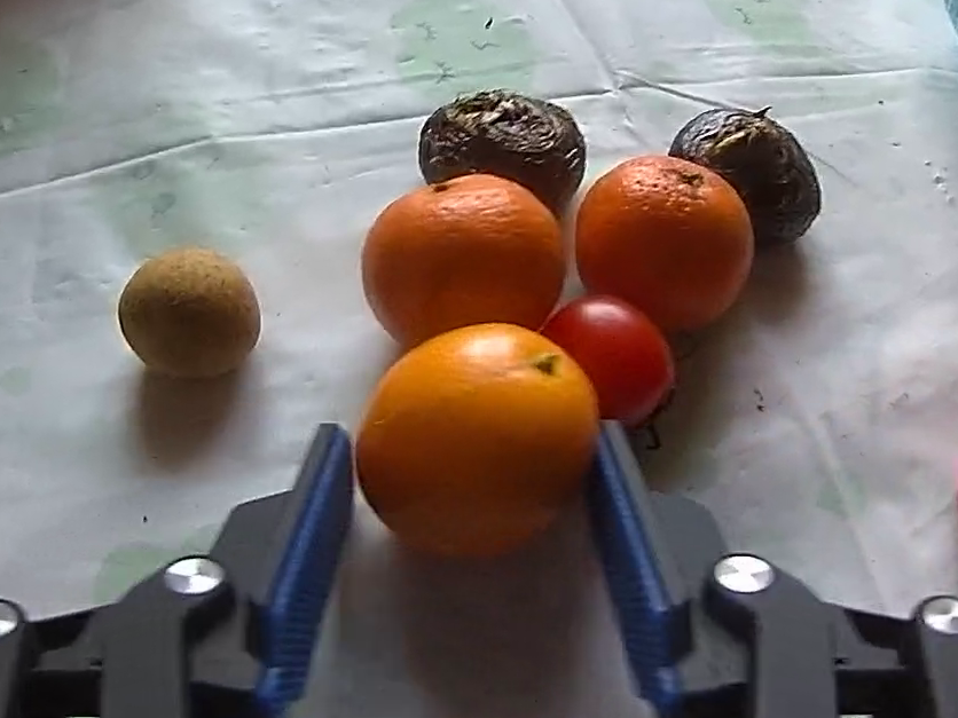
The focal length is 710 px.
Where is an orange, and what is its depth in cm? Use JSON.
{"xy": [477, 434], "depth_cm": 10.1}
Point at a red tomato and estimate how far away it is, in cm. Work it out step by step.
Location: (617, 354)
Opposite edges: (577, 297), (656, 410)
Apparent span = √((656 − 577)² + (410 − 297)²) = 138 px
True span ≈ 2.6 cm
Distance = focal length × true span / apparent span = 710 × 2.6 / 138 = 13.4 cm
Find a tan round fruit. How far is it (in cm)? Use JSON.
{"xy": [187, 312], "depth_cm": 12.7}
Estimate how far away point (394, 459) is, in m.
0.10
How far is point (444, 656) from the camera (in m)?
0.11
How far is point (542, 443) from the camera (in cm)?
10.2
